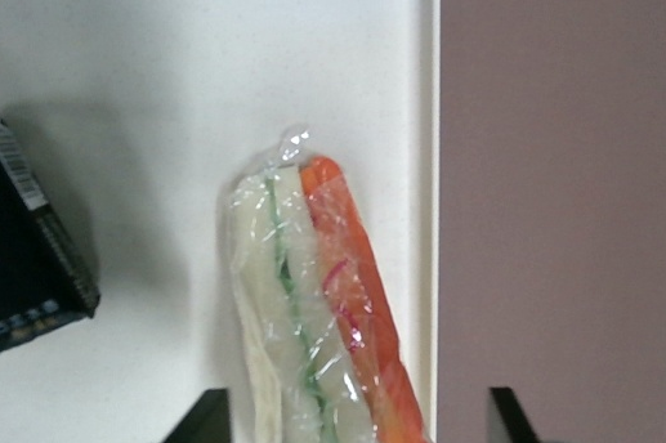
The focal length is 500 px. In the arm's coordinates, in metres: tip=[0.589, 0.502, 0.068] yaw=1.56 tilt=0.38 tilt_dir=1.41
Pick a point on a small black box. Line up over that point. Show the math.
Small black box: pixel (35, 283)
Going straight down, the gripper lands at: (353, 381)
Gap right in the picture: about -0.092 m
Gap up in the picture: about 0.038 m
Picture right, in the arm's axes = (cos(yaw), sin(yaw)) = (cos(1.56), sin(1.56)) = (0.011, 1.000)
Picture up, in the arm's axes = (-sin(yaw), cos(yaw)) = (-1.000, 0.011)
Move = gap right * picture right + gap up * picture up = -0.092 * (0.011, 1.000) + 0.038 * (-1.000, 0.011) = (-0.039, -0.092) m
Target = tip + move = (0.589, 0.502) + (-0.039, -0.092) = (0.550, 0.410) m
Length of the move = sqrt((-0.039)^2 + (-0.092)^2) = 0.100 m
Lined up to begin with (within 0.02 m)? 0.100 >= 0.02, so no
